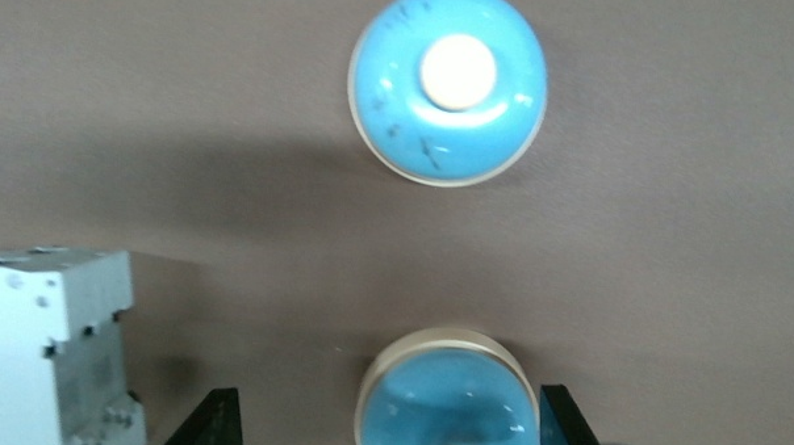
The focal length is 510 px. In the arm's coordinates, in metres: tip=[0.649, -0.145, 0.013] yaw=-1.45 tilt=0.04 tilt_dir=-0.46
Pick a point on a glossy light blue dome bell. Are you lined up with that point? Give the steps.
Glossy light blue dome bell: at (448, 67)
Where the gripper would land: (390, 395)
Gap right in the image ≈ 0.018 m
Gap up in the image ≈ 0.100 m
Image right, in the arm's axes = (cos(yaw), sin(yaw)) = (cos(-1.45), sin(-1.45)) = (0.121, -0.993)
Image up, in the arm's axes = (-sin(yaw), cos(yaw)) = (0.993, 0.121)
Move = gap right * image right + gap up * image up = 0.018 * (0.121, -0.993) + 0.100 * (0.993, 0.121) = (0.101, -0.006) m
Goal = tip + move = (0.649, -0.145) + (0.101, -0.006) = (0.750, -0.151) m
Distance to move = sqrt(0.101^2 + (-0.006)^2) = 0.101 m
Lined up (within 0.02 m)? 0.101 >= 0.02, so no
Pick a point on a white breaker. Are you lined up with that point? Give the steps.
White breaker: at (71, 419)
Where the gripper would land: (390, 395)
Gap right in the image ≈ -0.098 m
Gap up in the image ≈ -0.003 m
Image right, in the arm's axes = (cos(yaw), sin(yaw)) = (cos(-1.45), sin(-1.45)) = (0.121, -0.993)
Image up, in the arm's axes = (-sin(yaw), cos(yaw)) = (0.993, 0.121)
Move = gap right * image right + gap up * image up = -0.098 * (0.121, -0.993) + (-0.003) * (0.993, 0.121) = (-0.015, 0.097) m
Goal = tip + move = (0.649, -0.145) + (-0.015, 0.097) = (0.634, -0.048) m
Distance to move = sqrt((-0.015)^2 + 0.097^2) = 0.098 m
Lined up (within 0.02 m)? 0.098 >= 0.02, so no
